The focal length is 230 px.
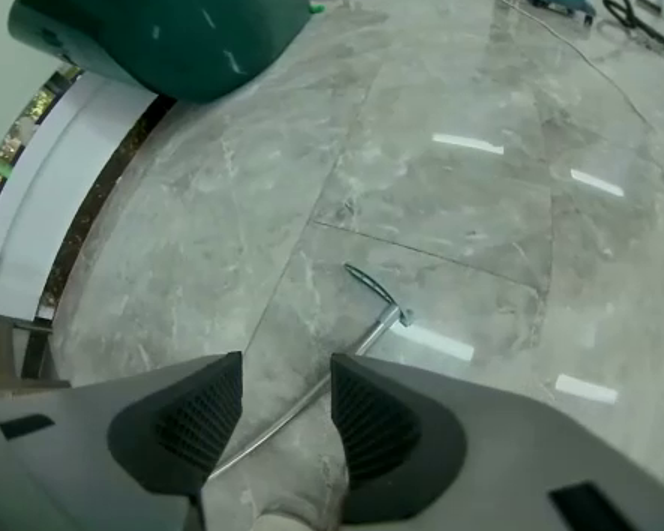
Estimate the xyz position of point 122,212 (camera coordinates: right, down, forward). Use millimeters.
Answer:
(-782, -197, 614)

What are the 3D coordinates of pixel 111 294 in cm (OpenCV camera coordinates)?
(-65.2, 10.2, 48.4)

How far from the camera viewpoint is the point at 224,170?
51.7 centimetres

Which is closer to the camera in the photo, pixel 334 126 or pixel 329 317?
pixel 329 317

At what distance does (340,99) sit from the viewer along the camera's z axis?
50.5 centimetres

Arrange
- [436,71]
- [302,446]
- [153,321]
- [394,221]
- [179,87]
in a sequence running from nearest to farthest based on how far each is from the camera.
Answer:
1. [302,446]
2. [394,221]
3. [153,321]
4. [436,71]
5. [179,87]

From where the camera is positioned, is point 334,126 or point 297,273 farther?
point 334,126

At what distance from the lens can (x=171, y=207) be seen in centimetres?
52.8

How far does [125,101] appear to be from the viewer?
60.0 centimetres

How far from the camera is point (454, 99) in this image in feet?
1.41

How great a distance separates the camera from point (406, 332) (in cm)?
31.8

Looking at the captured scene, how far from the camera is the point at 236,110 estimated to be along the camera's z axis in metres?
0.61

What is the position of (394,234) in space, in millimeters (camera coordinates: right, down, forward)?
(102, -48, 367)

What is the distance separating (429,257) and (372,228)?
0.10 metres

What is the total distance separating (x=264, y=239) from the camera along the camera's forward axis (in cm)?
41.6

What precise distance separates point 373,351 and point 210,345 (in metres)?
0.29

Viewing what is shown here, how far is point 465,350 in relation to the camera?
29.4cm

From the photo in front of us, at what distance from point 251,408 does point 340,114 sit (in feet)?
2.08

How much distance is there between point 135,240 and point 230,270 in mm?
423

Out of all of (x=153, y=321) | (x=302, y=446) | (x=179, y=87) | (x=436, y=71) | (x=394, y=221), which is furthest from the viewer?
(x=179, y=87)

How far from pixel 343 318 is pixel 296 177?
298mm

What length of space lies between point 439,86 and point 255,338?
0.69 m

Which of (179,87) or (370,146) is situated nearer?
(370,146)
